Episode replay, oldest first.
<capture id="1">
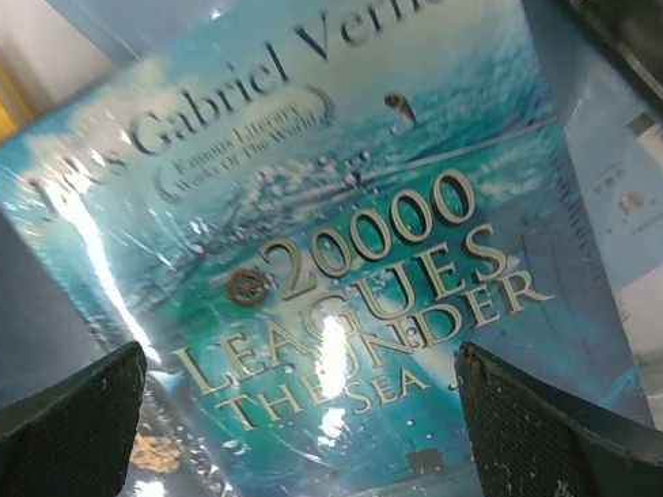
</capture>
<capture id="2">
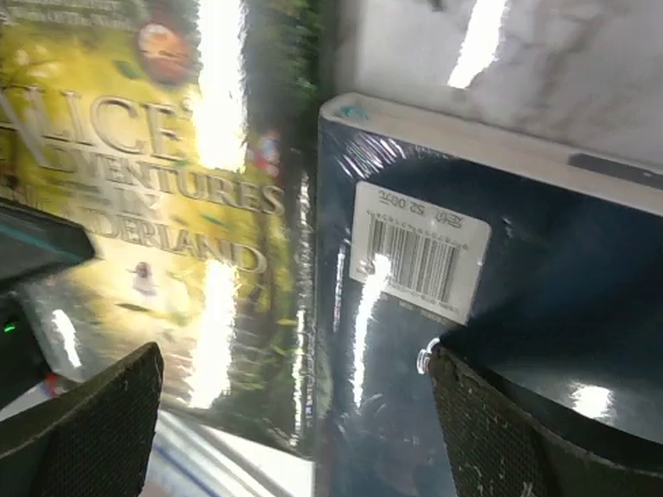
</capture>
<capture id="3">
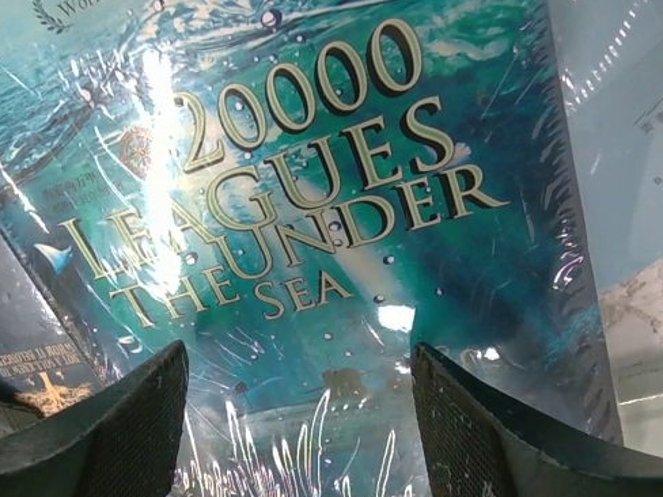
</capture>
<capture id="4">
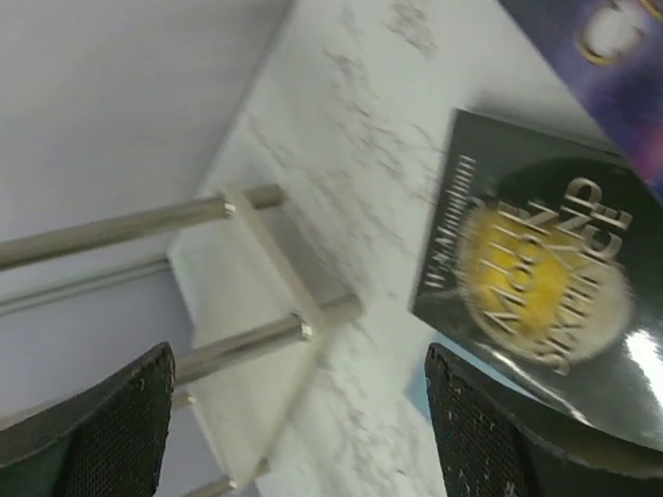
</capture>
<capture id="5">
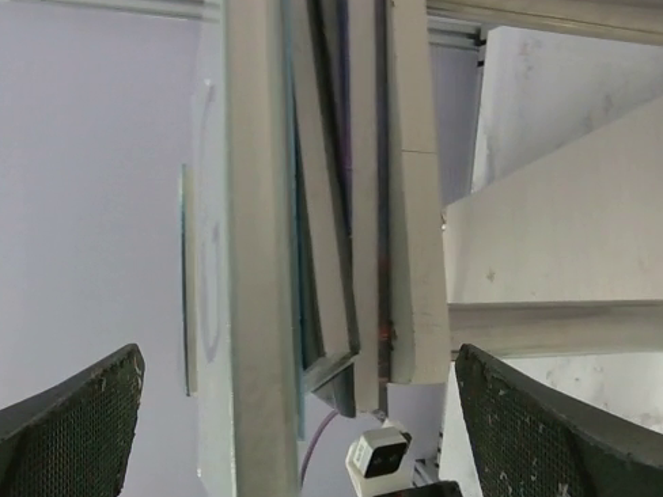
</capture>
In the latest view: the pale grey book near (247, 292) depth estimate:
15.8 cm
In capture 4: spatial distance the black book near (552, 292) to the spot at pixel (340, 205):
23.6 cm
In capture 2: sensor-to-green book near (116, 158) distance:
17.2 cm
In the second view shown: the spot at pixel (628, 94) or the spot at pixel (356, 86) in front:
The spot at pixel (628, 94)
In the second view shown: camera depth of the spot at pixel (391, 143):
12.2 cm
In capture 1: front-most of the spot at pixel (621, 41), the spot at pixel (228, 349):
The spot at pixel (621, 41)
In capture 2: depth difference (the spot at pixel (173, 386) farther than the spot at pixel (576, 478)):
16.7 cm
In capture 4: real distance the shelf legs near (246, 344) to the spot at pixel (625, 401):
28.0 cm
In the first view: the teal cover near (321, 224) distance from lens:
15.3 cm
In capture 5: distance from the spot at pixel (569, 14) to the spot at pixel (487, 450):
22.7 cm
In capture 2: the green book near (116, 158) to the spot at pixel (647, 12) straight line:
14.7 cm
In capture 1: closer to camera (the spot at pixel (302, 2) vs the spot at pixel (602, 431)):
The spot at pixel (602, 431)
